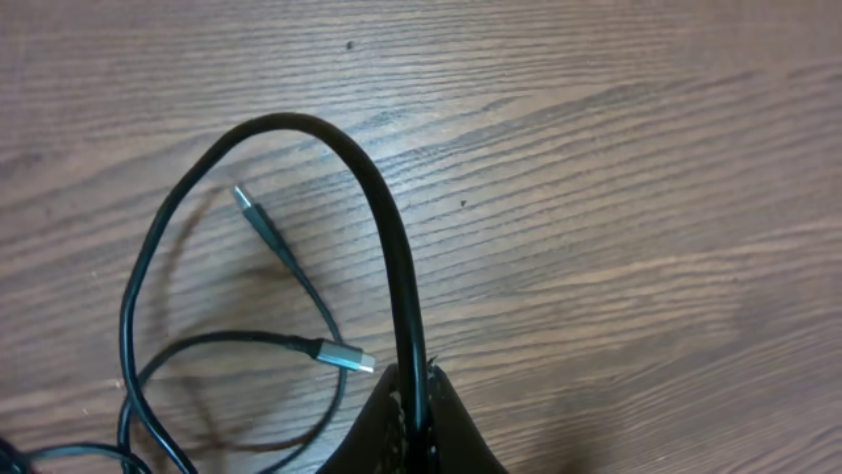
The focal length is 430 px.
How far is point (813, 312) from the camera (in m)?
0.329
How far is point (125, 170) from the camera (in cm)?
22.0
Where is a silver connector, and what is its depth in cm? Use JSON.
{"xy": [337, 354], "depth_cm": 24.7}
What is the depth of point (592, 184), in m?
0.282
